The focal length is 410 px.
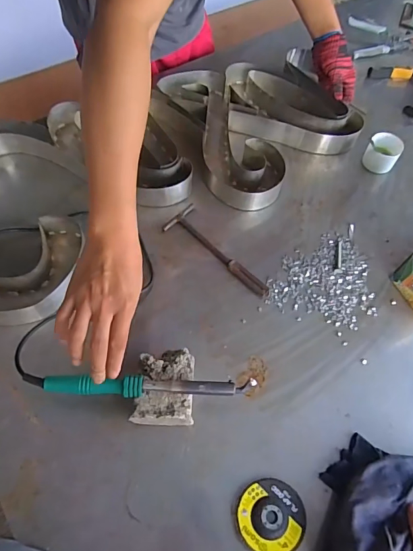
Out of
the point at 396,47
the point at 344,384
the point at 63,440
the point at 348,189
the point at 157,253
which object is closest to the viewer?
the point at 63,440

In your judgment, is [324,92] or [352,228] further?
[324,92]

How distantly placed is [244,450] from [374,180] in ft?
2.005

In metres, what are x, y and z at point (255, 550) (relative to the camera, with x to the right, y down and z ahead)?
(0.063, 0.352, 0.520)

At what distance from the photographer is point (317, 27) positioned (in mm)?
891

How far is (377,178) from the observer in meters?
0.865

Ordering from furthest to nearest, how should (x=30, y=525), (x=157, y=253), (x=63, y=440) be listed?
(x=157, y=253) > (x=63, y=440) > (x=30, y=525)

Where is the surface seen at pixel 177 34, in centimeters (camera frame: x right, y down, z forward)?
(-6.9, -56.8, 96.0)

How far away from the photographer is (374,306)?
70.9 centimetres

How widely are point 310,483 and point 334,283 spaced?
0.327 m

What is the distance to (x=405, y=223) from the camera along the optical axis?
797 mm

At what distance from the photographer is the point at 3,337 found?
627 millimetres

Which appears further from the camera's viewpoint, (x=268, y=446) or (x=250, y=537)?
(x=268, y=446)

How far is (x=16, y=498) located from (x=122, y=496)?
0.140 metres

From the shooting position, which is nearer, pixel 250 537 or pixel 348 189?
pixel 250 537

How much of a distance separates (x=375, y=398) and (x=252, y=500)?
0.806ft

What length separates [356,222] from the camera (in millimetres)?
792

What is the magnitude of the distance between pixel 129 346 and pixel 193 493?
0.224 metres

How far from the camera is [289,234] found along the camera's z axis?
76.9 cm

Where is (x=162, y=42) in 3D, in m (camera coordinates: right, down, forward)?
(-0.102, -0.536, 0.938)

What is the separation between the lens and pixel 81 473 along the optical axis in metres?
0.558

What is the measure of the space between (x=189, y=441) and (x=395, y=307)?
1.380 ft

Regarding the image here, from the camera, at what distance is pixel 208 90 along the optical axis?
92.4cm
